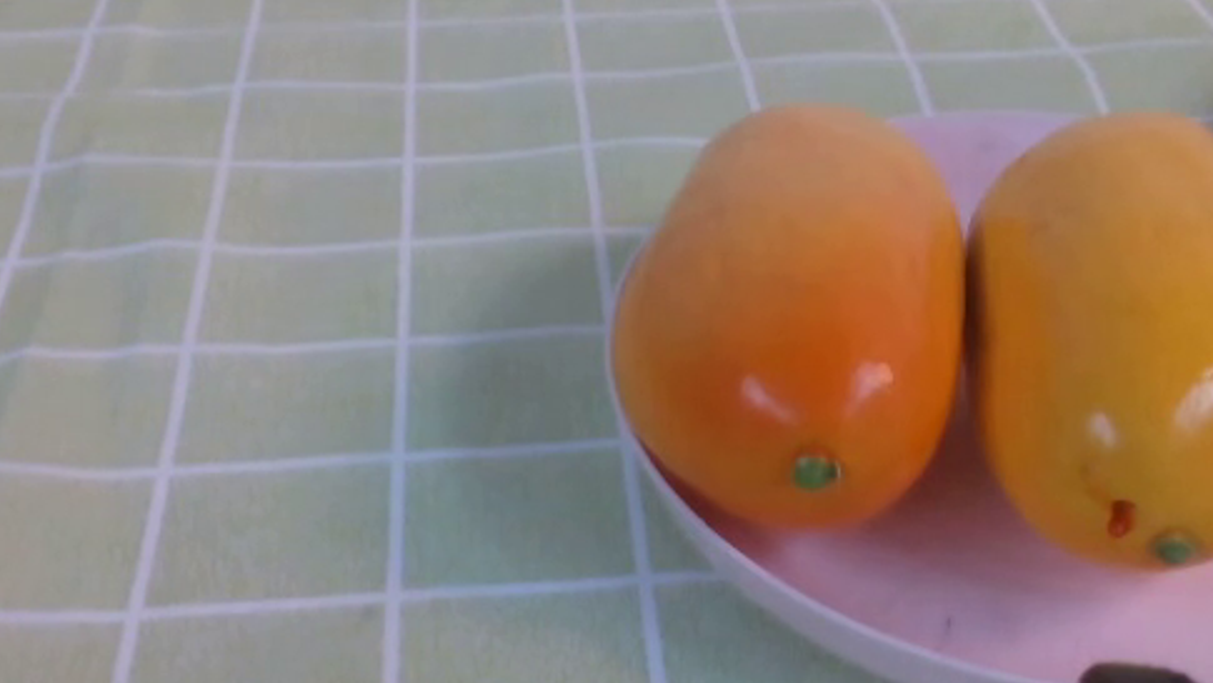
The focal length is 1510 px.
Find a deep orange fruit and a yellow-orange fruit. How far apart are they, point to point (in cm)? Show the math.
Deep orange fruit: at (799, 316), depth: about 25.6 cm
Yellow-orange fruit: at (1151, 338), depth: about 25.2 cm
Gap in the image plane: about 5.8 cm
Depth gap = 25.6 - 25.2 = 0.4 cm
Straight-line distance = sqrt(gap in the image plane^2 + depth gap^2) = sqrt(5.8^2 + 0.4^2) = 5.8 cm
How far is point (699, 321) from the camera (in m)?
0.265
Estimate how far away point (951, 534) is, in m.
0.296
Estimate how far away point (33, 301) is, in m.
0.364
